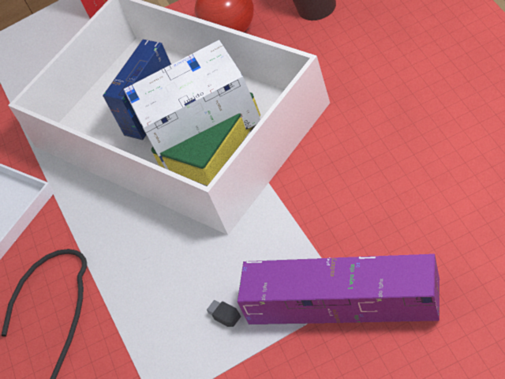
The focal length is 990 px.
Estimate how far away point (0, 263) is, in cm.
109.4
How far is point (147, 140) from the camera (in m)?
1.146
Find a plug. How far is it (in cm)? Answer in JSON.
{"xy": [224, 313], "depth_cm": 96.4}
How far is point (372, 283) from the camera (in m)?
0.903
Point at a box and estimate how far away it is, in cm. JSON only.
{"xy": [191, 97], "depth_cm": 105.3}
